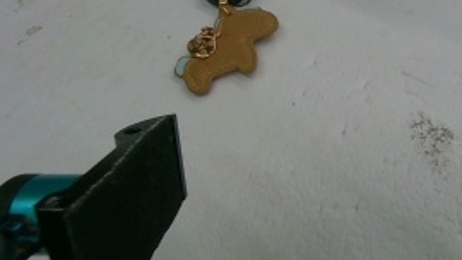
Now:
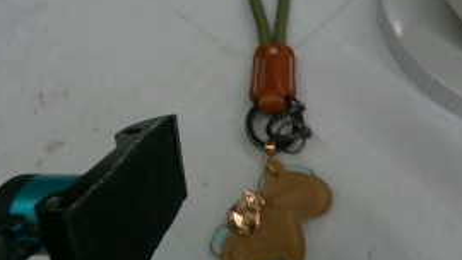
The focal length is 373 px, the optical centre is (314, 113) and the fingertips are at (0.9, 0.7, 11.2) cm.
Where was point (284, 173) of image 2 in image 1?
[236, 12]
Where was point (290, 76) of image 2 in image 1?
out of view
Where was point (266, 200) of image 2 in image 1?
[220, 33]
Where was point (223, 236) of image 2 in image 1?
[185, 62]
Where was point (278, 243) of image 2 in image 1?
[233, 59]
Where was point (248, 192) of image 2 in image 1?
[205, 28]
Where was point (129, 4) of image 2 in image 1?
out of view
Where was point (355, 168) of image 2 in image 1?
[298, 8]
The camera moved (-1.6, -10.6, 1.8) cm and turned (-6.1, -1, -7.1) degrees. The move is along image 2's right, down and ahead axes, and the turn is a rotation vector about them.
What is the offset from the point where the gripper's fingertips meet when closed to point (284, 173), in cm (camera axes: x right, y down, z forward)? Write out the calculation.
In image 1: (236, 12)
Lens distortion: small
Corrected for the turn = (236, 12) rotated by (6.1, 1, 7.1) degrees = (256, -40)
Disparity in y = -40 - 173 = -213 px
Pixels from centre = -40 - 113 = -153 px
Depth = (focal length * move down - pixels from centre * move ahead) / disparity = (373 * (-10.6) - (-153) * 1.8) / (-213) = (-3953.8 - (-275.4)) / (-213) = -3678.4 / (-213) = 17.3 cm
Right of the camera = (x - centre x) * depth / focal length = (284 - 314) * 17.3 / 373 = -1.4 cm
Down from the camera = (y - centre y) * depth / focal length = (173 - 113) * 17.3 / 373 = 2.8 cm
From the fingertips = (right, down, depth) - fingertips = (-1.4, 2.8, 17.3) - (0.9, 0.7, 11.2) = (-2.3, 2.1, 6.1) cm
Would closing now pinch that exact spot? no
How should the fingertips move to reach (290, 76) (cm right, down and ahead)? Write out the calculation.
In image 1: out of view, so can't triangulate
Estimated depth ~ 19.3 cm
Right of the camera = (x - centre x) * depth / focal length = (290 - 314) * 19.3 / 373 = -1.2 cm
Down from the camera = (y - centre y) * depth / focal length = (76 - 113) * 19.3 / 373 = -1.9 cm
From the fingertips = (right, down, depth) - fingertips = (-1.2, -1.9, 19.3) - (0.9, 0.7, 11.2) = (-2.1, -2.6, 8.1) cm
Would closing now pinch that exact spot? no
